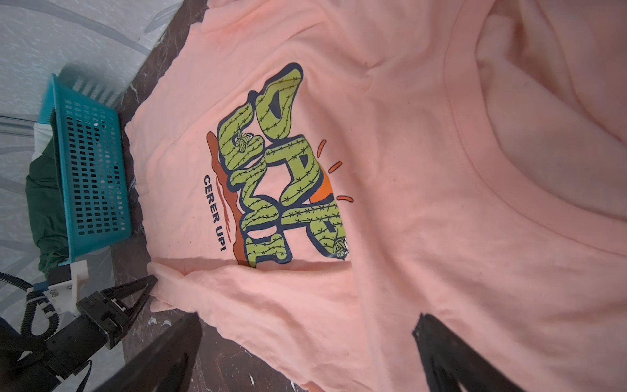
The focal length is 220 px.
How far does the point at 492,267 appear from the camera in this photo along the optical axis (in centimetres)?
14.4

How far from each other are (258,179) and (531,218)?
0.234 m

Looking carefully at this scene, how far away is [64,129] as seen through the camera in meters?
0.418

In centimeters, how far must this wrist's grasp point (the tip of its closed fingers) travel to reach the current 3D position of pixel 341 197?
11.5

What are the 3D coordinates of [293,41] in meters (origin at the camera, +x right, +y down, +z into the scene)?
(-0.012, -0.149, 0.226)

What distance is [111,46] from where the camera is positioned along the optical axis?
16.98 inches

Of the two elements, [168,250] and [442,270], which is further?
[168,250]

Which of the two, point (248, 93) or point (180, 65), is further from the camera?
point (180, 65)

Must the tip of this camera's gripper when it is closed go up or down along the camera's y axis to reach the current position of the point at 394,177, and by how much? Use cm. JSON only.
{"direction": "up", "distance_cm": 6.5}

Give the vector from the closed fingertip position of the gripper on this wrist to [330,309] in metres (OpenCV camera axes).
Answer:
(0.025, 0.052, 0.120)

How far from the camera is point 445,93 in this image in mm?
155

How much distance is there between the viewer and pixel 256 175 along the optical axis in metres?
0.264

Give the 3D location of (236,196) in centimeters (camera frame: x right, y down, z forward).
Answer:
(-9.0, -0.1, 28.6)

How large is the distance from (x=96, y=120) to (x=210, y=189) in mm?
375

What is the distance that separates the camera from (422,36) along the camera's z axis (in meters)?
0.162

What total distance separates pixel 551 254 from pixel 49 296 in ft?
1.906

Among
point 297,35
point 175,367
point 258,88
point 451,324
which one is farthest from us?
point 258,88

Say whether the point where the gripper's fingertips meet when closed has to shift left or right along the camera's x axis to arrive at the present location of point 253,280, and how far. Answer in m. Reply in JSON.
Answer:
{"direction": "left", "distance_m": 0.063}

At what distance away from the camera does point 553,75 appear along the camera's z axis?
4.96 inches

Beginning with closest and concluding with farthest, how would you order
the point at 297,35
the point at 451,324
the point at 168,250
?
the point at 451,324, the point at 297,35, the point at 168,250

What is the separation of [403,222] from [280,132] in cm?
15.1

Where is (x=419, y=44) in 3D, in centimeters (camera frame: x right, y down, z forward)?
(8.4, -10.6, 16.3)

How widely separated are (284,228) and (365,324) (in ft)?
0.381

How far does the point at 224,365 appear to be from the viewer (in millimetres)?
320

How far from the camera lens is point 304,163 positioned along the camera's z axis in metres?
0.225

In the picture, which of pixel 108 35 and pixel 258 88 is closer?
pixel 258 88

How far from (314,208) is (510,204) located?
14.5 cm
